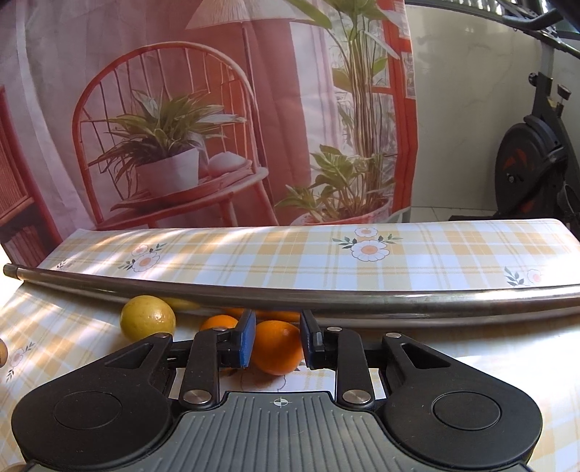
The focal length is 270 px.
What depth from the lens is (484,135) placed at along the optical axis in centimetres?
86.9

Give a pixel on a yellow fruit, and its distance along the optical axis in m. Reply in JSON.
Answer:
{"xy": [147, 322], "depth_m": 0.185}

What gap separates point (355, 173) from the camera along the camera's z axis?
0.709 metres

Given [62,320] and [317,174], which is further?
[317,174]

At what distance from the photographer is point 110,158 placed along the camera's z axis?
1.552 feet

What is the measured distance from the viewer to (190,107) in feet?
1.581

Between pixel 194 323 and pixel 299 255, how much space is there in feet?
0.415

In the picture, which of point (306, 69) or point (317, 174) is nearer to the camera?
point (306, 69)

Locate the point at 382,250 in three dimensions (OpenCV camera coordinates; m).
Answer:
(0.106, -0.003, 0.265)

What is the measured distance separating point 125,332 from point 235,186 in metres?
0.481

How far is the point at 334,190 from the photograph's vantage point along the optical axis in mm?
724

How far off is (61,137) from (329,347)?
63.4cm

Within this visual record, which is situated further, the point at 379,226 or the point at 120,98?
the point at 120,98

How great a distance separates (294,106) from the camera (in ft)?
1.856

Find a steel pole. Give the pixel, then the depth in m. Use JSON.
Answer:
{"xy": [290, 297], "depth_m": 0.193}

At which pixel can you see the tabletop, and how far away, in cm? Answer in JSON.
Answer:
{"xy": [416, 250], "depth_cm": 25.4}

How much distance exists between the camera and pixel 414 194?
1146 mm

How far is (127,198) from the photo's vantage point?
53.8 cm

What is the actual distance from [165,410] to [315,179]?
2.277 feet

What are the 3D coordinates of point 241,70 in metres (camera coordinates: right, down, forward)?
(-0.078, -0.389, 0.476)
